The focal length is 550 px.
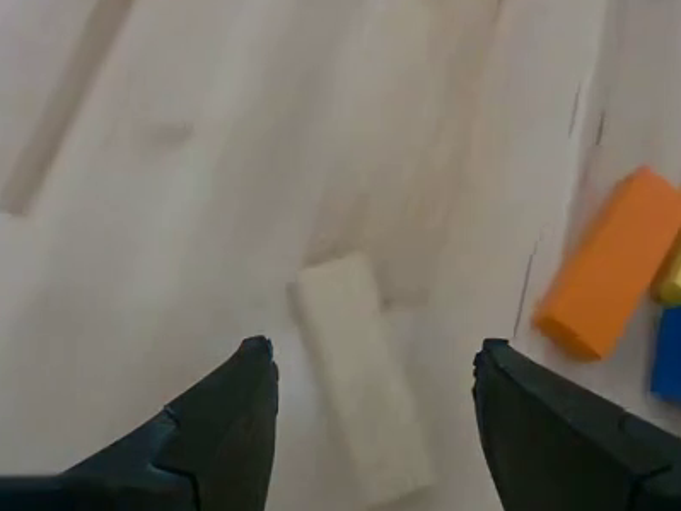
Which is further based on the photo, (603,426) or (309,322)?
(309,322)

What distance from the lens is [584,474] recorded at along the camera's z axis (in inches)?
2.66

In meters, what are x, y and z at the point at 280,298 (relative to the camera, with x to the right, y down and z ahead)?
(-0.020, 0.014, 0.181)

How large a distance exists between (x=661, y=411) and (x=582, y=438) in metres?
0.154

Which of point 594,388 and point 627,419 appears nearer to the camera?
point 627,419

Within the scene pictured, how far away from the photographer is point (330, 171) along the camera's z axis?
0.196 meters

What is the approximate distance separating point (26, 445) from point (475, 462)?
137mm

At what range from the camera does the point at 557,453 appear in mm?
74

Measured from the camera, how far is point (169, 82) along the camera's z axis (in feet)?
0.636

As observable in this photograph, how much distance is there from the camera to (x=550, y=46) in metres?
0.229

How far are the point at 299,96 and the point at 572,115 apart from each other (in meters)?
0.109

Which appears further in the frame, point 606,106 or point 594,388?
point 606,106

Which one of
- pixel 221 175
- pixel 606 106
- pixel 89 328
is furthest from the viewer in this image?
pixel 606 106

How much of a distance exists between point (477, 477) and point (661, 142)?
153 millimetres

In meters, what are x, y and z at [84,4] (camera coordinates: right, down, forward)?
(-0.092, -0.090, 0.196)

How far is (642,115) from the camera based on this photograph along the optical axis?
228mm

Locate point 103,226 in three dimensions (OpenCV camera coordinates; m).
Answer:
(-0.077, -0.009, 0.176)

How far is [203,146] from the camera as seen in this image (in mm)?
190

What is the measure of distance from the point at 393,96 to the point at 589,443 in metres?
0.165

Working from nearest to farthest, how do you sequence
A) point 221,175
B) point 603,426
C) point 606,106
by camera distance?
1. point 603,426
2. point 221,175
3. point 606,106

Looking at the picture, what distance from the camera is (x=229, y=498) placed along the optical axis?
2.73 inches

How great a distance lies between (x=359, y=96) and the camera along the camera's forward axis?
206mm

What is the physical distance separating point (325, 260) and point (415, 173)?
0.156 ft
